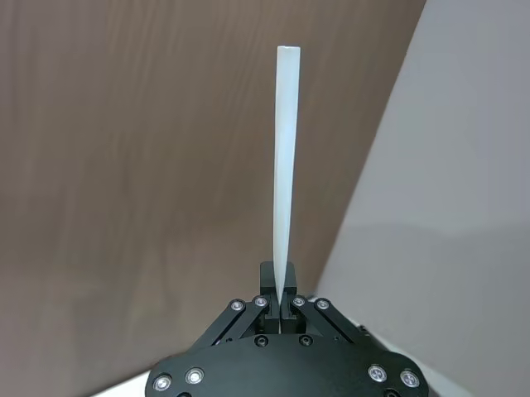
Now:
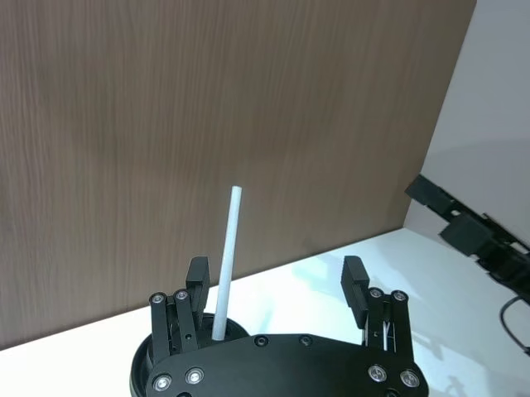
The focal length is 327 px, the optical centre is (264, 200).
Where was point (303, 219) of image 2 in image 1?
[216, 303]
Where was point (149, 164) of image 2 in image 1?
[24, 263]
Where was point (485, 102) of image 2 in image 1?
[392, 190]
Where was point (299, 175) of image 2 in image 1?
[215, 259]
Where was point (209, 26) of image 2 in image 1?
[125, 110]
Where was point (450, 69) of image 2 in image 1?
[364, 155]
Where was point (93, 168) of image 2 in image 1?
out of view
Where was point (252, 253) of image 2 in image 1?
[153, 347]
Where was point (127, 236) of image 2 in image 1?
out of view
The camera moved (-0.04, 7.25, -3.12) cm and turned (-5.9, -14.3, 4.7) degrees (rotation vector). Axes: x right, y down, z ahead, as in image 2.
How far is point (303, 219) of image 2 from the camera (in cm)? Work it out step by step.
Same point in image 1: (216, 303)
Lens distortion: small
Corrected for the turn = (216, 303) rotated by (5.9, 14.3, -4.7) degrees = (305, 267)
Disparity in y = 267 − 219 = 48 px
Pixels from centre = 267 − 200 = 67 px
Depth = (focal length × move down − pixels from centre × move ahead) ÷ disparity = (327 × 7.25 − 67 × (-3.12)) ÷ 48 = (2370.75 − (-209.04)) ÷ 48 = 2579.79 ÷ 48 = 53.7 cm
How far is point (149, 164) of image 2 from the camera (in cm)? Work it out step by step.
Same point in image 1: (24, 263)
Lens distortion: small
Corrected for the turn = (24, 263) rotated by (5.9, 14.3, -4.7) degrees = (138, 236)
Disparity in y = 236 − 164 = 72 px
Pixels from centre = 236 − 200 = 36 px
Depth = (focal length × move down − pixels from centre × move ahead) ÷ disparity = (327 × 7.25 − 36 × (-3.12)) ÷ 72 = (2370.75 − (-112.32)) ÷ 72 = 2483.07 ÷ 72 = 34.5 cm
